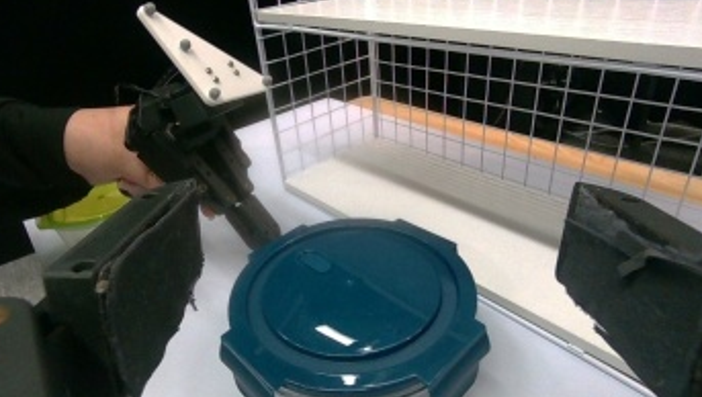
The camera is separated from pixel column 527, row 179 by 47 cm.
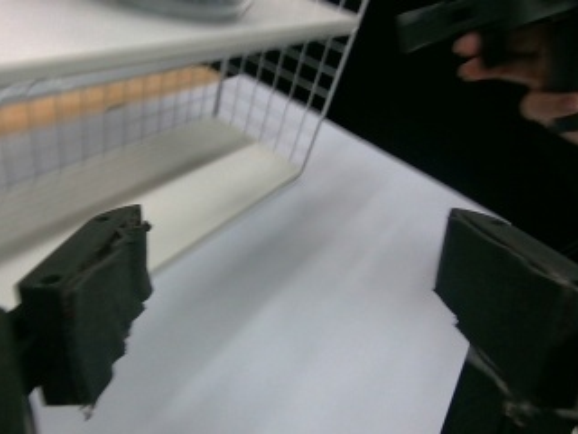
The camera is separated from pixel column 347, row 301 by 38 cm.
